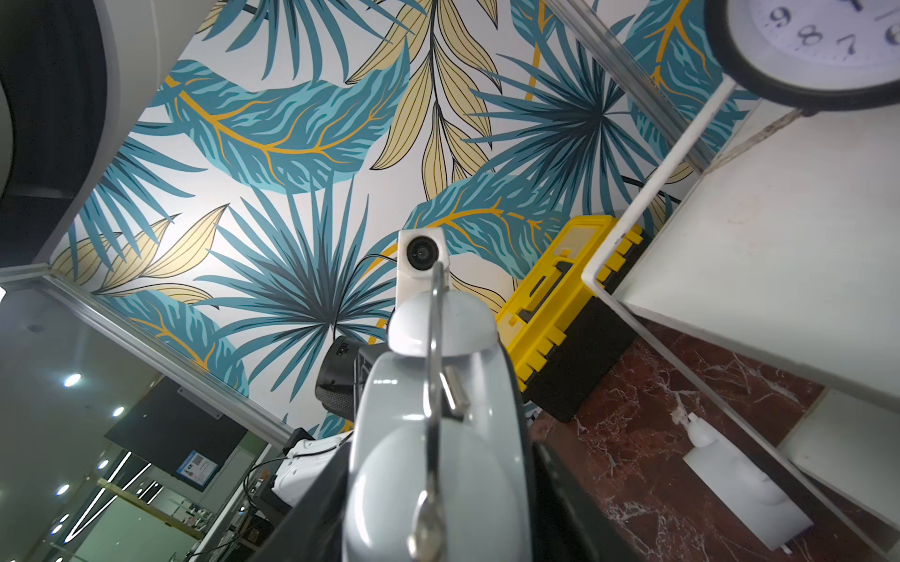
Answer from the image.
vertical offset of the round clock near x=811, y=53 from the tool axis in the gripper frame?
Up 10.7 cm.

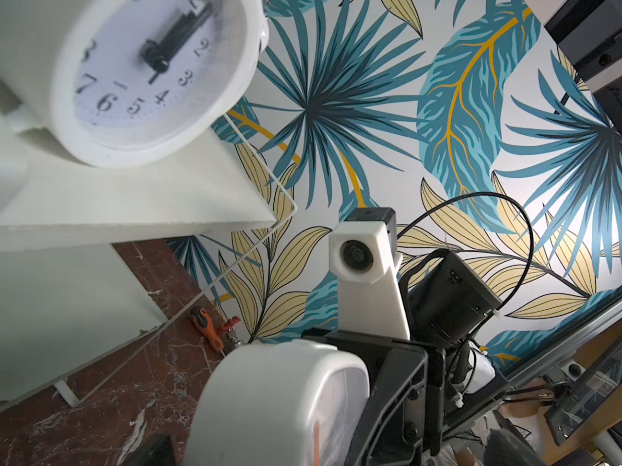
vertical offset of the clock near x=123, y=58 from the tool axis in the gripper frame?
Up 9.7 cm.

